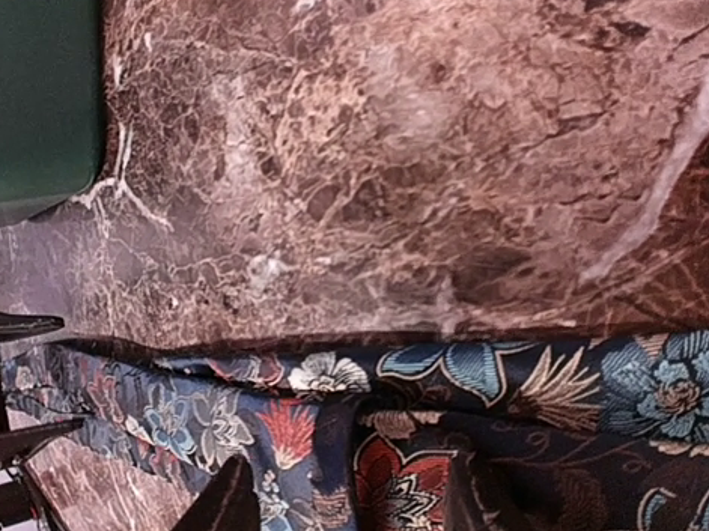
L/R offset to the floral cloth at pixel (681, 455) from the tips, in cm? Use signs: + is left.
-5.2

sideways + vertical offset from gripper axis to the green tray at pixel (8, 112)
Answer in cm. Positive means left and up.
[13.3, 5.3]

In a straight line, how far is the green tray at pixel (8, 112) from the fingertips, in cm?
17.8

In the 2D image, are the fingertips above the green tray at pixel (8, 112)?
no

